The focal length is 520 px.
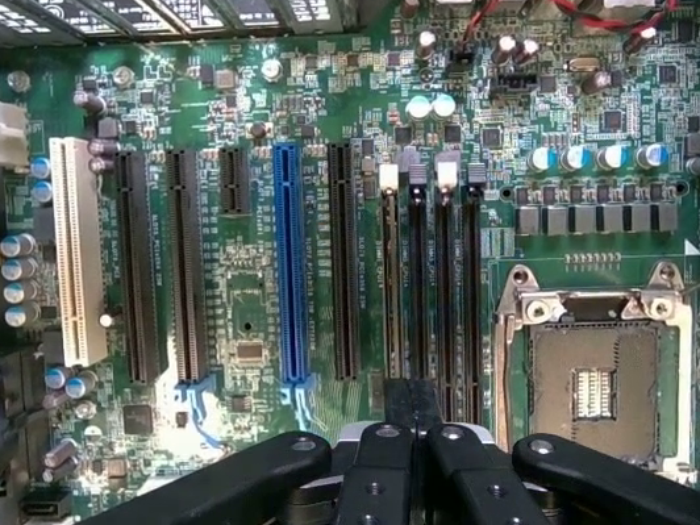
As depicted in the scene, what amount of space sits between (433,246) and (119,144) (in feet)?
0.429

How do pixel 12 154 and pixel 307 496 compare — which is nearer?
pixel 307 496

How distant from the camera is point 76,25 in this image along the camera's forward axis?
0.188m

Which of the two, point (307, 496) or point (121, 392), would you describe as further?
point (121, 392)

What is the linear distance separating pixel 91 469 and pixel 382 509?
18.5 cm

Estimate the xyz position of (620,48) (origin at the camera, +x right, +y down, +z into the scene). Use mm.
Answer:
(103, -82, 190)

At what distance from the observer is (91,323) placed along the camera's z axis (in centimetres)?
20.3

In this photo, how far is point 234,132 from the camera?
0.204m

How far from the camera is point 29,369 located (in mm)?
206

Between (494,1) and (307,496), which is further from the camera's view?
(494,1)

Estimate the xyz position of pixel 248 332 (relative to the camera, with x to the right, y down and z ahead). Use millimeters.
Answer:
(-41, 28, 211)

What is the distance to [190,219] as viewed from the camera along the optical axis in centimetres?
20.4

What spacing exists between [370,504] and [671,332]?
0.554 ft

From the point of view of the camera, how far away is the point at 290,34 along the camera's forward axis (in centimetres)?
19.9

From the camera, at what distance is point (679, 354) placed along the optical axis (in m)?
0.199

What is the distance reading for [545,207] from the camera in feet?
0.640

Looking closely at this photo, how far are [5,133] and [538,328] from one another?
0.215 meters

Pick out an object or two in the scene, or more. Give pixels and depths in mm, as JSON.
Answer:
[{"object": "CPU socket", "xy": [598, 375], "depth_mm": 201}]
